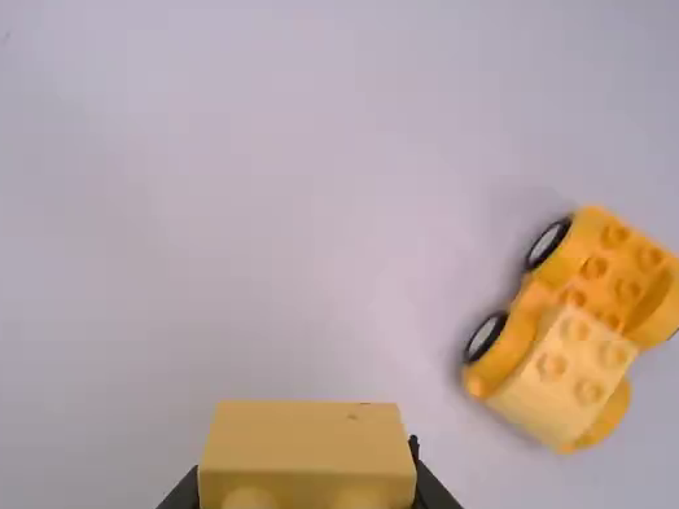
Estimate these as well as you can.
**Question:** What's the pale yellow block at (575, 363)'s width (centimetres)? Roughly is fine.
**Answer:** I'd estimate 3 centimeters.

**Question:** What size is the pale yellow block at (575, 363) along its longest edge (centimetres)? Roughly is fine.
**Answer:** I'd guess 5 centimeters.

**Question:** How much distance separates the camera from the pale yellow block at (575, 363) (centimetres)? Roughly is fine.
**Answer:** Maybe 19 centimeters.

